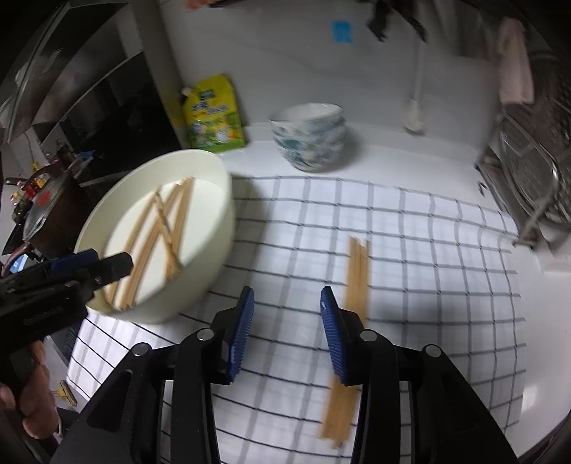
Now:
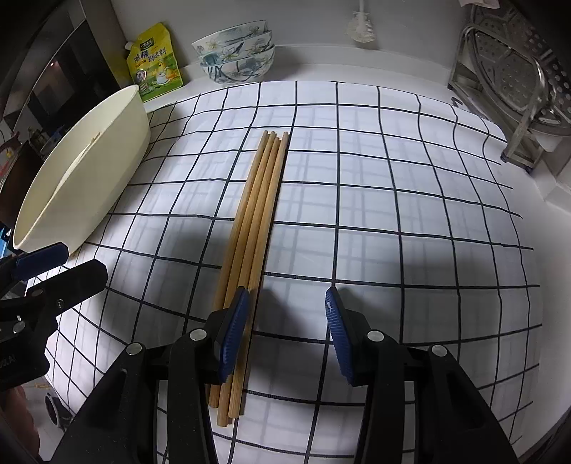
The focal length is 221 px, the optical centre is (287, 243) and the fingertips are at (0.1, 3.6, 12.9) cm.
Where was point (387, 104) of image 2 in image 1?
[437, 212]
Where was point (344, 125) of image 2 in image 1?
[406, 232]
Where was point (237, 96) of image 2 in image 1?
[317, 189]
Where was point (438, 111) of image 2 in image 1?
[472, 217]
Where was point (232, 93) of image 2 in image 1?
[313, 185]
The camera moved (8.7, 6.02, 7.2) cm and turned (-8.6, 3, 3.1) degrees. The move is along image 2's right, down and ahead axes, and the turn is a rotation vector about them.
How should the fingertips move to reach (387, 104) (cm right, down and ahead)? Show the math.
In image 1: (437, 212)
Lens distortion: too large to triangulate
Depth by eye: about 18.9 cm
Right of the camera: about 11.2 cm
Down from the camera: about -15.5 cm
Offset = (right, down, depth) - fingertips = (11.2, -15.5, 18.9) - (0.1, 3.6, 12.9) = (11.1, -19.1, 6.0) cm
Between the fingers? no
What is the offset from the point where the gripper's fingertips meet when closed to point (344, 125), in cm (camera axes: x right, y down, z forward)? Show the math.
In image 1: (406, 232)
Lens distortion: too large to triangulate
Depth by eye: about 20.3 cm
Right of the camera: about 6.1 cm
Down from the camera: about -12.6 cm
Offset = (right, down, depth) - fingertips = (6.1, -12.6, 20.3) - (0.1, 3.6, 12.9) = (6.0, -16.2, 7.4) cm
Between the fingers? no
